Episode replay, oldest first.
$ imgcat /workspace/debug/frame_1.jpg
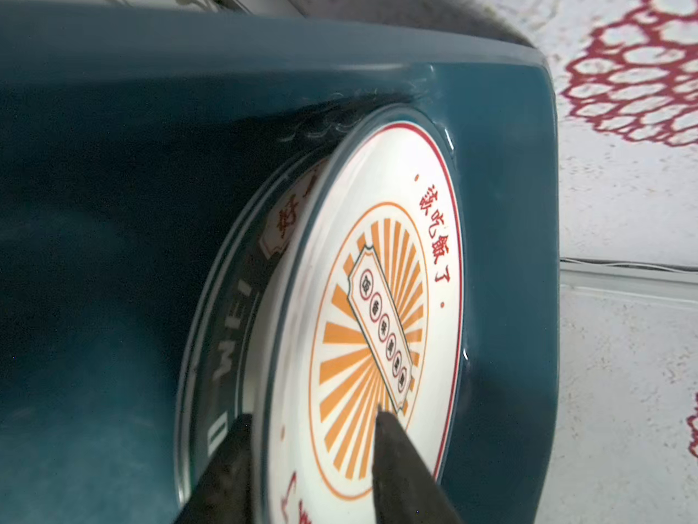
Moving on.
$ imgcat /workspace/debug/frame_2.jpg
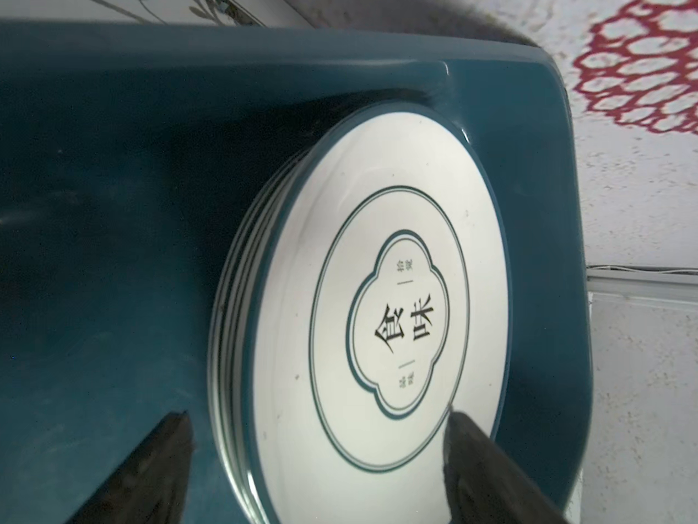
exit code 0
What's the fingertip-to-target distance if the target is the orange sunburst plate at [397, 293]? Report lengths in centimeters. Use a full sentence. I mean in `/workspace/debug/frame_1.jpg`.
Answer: The gap from the gripper tips to the orange sunburst plate at [397, 293] is around 8.1 cm.
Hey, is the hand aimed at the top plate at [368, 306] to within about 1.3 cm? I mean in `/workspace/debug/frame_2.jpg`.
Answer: No
